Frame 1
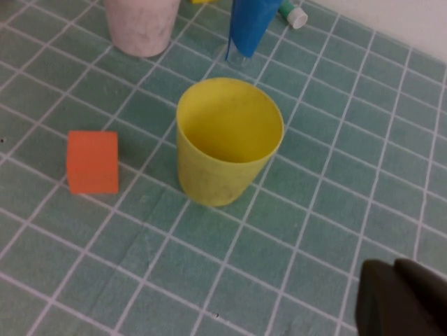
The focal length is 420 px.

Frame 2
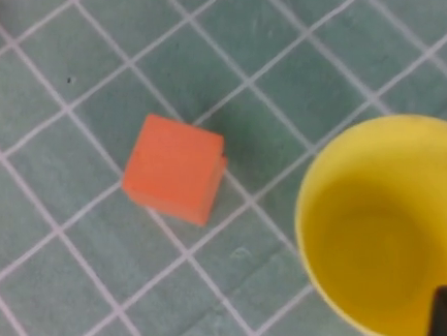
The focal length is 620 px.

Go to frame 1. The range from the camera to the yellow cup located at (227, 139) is 14.4 in.
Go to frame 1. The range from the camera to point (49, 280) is 11.8 in.
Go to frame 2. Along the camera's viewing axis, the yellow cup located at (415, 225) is 11.5 in out.
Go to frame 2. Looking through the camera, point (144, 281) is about 11.6 in away.
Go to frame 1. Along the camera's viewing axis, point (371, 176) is 16.2 in out.
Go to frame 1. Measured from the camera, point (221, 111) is 13.5 in away.
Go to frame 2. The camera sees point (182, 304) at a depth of 11.5 in.
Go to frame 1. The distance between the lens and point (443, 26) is 20.0 in.
